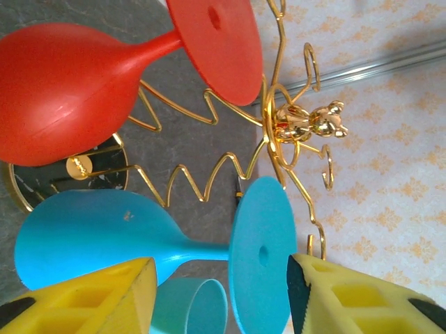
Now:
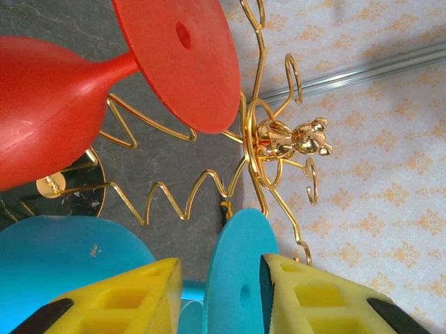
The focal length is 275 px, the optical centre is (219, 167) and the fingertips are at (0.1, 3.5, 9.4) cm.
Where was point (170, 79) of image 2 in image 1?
[204, 54]
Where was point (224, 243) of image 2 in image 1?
[245, 208]
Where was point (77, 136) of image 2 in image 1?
[115, 111]
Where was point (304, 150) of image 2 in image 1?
[320, 132]
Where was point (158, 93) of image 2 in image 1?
[196, 64]
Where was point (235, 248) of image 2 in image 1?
[254, 213]
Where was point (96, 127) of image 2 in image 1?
[131, 105]
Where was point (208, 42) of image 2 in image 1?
[235, 25]
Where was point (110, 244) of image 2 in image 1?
[141, 211]
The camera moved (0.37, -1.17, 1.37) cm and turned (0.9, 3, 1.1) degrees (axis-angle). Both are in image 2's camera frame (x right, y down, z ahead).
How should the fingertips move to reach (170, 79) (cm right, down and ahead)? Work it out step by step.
Same point in image 1: (204, 54)
Lens distortion: small
Without the rotation = (204, 54) rotated by (-0.9, -3, -1.1) degrees = (188, 59)
Disparity in y = 59 - 79 = -20 px
Pixels from centre = 59 - 167 = -108 px
Depth = (focal length * move down - pixels from centre * move ahead) / disparity = (275 * (-1.17) - (-108) * 1.37) / (-20) = (-321.75 - (-147.96)) / (-20) = -173.79 / (-20) = 8.7 cm
Right of the camera = (x - centre x) * depth / focal length = (170 - 219) * 8.7 / 275 = -1.6 cm
Down from the camera = (y - centre y) * depth / focal length = (79 - 167) * 8.7 / 275 = -2.8 cm
Offset = (right, down, depth) - fingertips = (-1.6, -2.8, 8.7) - (0.1, 3.5, 9.4) = (-1.7, -6.3, -0.7) cm
Between the fingers? no
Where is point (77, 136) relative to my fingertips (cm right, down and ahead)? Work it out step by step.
Same point in image 1: (115, 111)
Lens distortion: small, but there's too little parallax to triangulate reliably
Depth: about 13.9 cm
Right of the camera = (x - centre x) * depth / focal length = (77 - 219) * 13.9 / 275 = -7.2 cm
Down from the camera = (y - centre y) * depth / focal length = (136 - 167) * 13.9 / 275 = -1.6 cm
Offset = (right, down, depth) - fingertips = (-7.2, -1.6, 13.9) - (0.1, 3.5, 9.4) = (-7.3, -5.1, 4.5) cm
Between the fingers? no
